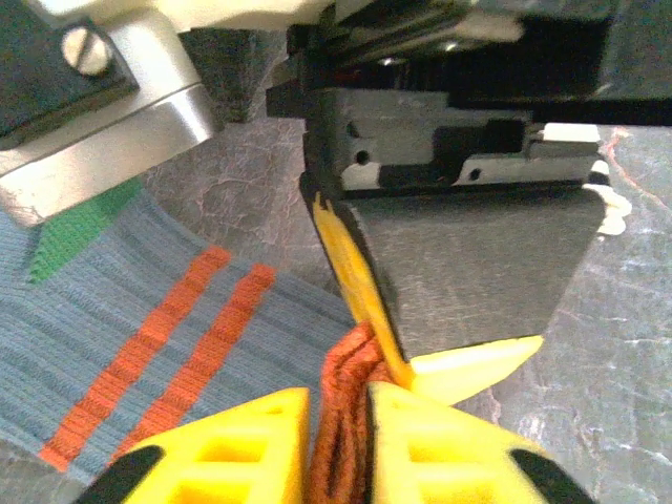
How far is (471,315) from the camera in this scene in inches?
3.41

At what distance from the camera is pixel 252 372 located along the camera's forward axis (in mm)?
137

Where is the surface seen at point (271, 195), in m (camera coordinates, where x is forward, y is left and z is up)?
(0.184, 0.026, 0.025)

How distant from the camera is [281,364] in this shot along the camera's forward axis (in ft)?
0.458

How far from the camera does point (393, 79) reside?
0.093 metres

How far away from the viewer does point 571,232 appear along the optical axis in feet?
0.285

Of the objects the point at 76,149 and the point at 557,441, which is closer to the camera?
the point at 76,149

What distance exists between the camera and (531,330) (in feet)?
0.306

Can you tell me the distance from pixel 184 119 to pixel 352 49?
3.7 cm

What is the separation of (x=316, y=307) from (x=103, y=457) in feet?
0.263

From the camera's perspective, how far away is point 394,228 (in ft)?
0.243

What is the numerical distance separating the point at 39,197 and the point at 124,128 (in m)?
0.017

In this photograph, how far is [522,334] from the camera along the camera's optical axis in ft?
0.304

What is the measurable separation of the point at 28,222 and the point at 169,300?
0.089 metres

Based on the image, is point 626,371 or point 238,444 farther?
point 626,371

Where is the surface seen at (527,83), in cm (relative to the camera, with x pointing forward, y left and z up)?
(6.1, -2.9, 2.5)

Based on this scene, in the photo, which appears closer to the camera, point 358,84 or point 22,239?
point 358,84
